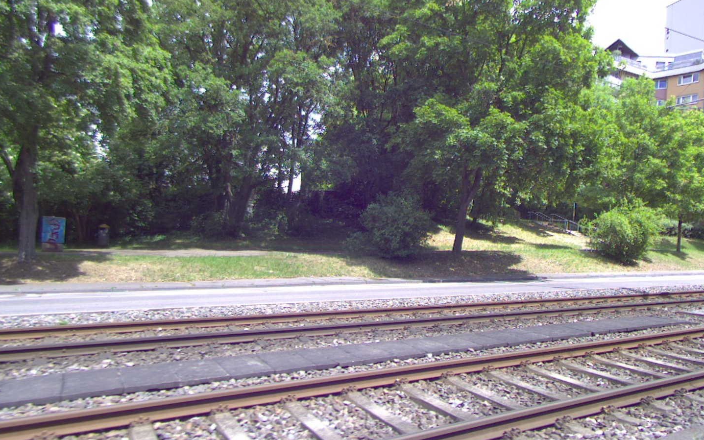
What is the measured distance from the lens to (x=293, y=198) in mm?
32698

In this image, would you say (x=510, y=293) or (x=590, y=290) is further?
(x=590, y=290)

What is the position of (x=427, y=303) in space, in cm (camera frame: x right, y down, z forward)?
(162, 172, 1029)

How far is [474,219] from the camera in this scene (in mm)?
38412

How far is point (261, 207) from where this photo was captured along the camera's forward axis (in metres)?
30.6

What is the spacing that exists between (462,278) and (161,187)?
1989 centimetres

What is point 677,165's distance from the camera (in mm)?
35070

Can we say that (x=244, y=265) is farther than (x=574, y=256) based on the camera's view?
No

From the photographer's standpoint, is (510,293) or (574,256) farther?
(574,256)

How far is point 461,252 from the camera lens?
76.5ft

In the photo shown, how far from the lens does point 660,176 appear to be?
30367 millimetres

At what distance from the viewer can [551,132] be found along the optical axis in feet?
57.0

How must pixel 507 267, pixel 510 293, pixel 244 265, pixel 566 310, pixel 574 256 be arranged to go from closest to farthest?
pixel 566 310, pixel 510 293, pixel 244 265, pixel 507 267, pixel 574 256

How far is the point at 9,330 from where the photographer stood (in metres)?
6.63

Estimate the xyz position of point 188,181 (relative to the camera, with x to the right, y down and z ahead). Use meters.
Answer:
(-9.86, -2.24, 29.16)

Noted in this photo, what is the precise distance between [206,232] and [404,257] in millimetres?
11724

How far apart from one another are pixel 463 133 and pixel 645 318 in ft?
32.4

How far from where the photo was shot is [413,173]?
74.4 feet

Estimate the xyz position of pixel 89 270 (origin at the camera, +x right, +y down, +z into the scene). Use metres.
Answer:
(-7.90, 1.46, 14.44)

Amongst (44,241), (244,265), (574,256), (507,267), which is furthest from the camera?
(574,256)

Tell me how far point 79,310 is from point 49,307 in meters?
1.62

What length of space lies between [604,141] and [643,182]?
12169 mm

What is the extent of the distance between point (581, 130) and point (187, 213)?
21.3 m
